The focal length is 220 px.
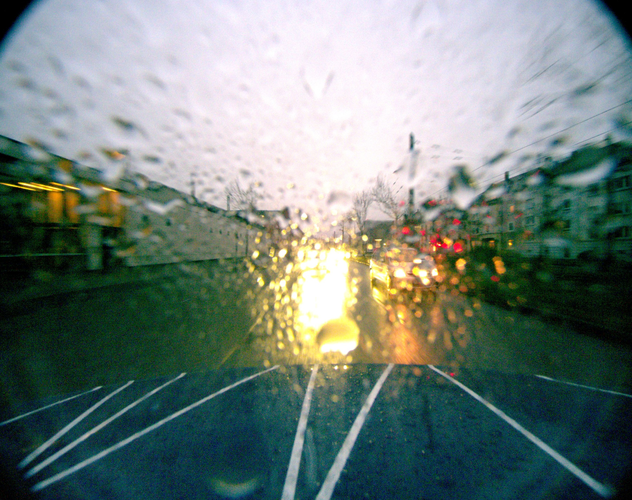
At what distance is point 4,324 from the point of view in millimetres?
4535

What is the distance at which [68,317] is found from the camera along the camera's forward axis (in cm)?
514

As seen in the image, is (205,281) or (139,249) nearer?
(205,281)

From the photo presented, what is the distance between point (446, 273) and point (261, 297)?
35.0 ft

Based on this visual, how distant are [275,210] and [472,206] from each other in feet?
179

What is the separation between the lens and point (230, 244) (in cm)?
3037

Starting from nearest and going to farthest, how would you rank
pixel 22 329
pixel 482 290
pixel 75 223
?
pixel 22 329 < pixel 482 290 < pixel 75 223

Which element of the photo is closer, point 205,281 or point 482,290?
point 482,290

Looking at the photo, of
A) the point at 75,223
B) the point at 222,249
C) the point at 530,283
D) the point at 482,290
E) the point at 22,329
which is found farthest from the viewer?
the point at 222,249

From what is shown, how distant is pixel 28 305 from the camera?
19.2 feet

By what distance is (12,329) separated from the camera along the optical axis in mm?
4323

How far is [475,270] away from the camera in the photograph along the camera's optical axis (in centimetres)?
1470

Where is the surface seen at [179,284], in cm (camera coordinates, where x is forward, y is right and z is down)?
(974, -604, 140)

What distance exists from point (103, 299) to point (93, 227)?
812 cm

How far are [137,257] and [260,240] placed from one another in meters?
30.6

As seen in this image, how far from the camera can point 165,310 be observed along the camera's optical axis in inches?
231

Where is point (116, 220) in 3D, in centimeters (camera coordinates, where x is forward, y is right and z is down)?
(1412, -1276, -202)

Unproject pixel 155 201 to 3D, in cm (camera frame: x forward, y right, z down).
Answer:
(1655, -1202, -380)

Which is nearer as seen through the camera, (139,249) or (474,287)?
(474,287)

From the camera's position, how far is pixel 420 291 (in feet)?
25.5

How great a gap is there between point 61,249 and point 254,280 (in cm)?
1345

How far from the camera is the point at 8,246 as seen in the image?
13.2 meters

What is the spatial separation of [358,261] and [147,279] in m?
21.3
